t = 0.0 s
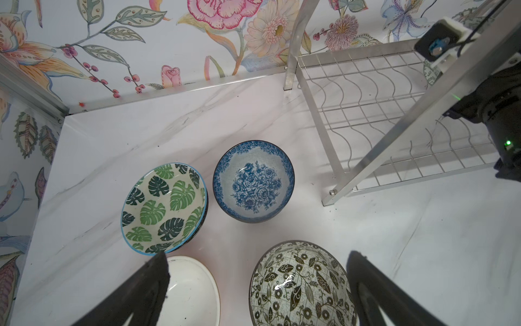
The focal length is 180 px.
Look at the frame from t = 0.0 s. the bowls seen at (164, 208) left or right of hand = left
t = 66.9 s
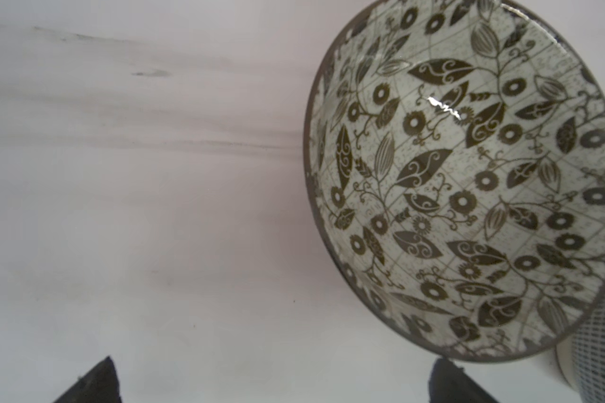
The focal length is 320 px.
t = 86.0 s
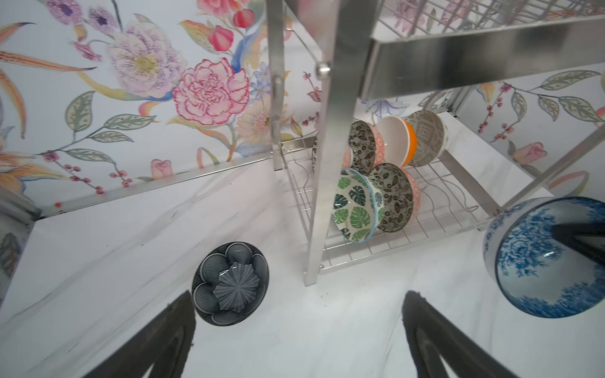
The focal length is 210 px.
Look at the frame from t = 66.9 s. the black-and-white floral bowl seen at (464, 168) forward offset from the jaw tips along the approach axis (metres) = 0.073
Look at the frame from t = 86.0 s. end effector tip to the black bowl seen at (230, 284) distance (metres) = 0.304
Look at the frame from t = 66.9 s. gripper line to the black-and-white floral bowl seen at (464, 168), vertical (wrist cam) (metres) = up: 0.034
